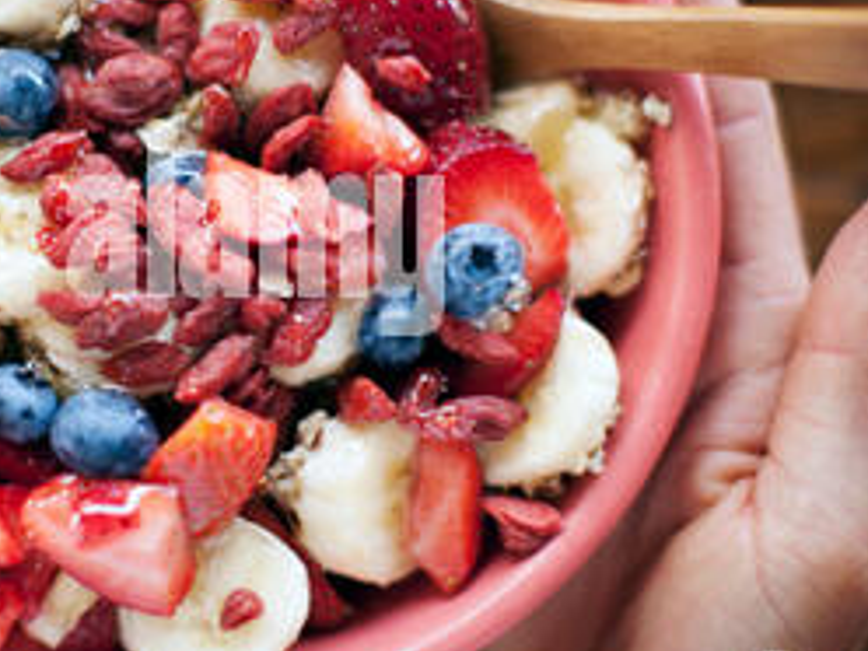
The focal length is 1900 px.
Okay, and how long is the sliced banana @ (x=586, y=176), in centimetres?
Probably 3.6 centimetres.
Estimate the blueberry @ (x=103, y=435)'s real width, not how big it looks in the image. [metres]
About 0.015 metres, judging by the image.
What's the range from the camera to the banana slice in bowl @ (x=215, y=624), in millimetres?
It's roughly 290 millimetres from the lens.
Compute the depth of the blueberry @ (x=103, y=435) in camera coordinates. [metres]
Maybe 0.276 metres.
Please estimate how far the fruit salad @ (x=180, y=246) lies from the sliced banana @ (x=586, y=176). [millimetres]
Somewhere around 69 millimetres.
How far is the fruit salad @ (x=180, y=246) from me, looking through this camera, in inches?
Estimated at 11.1 inches.
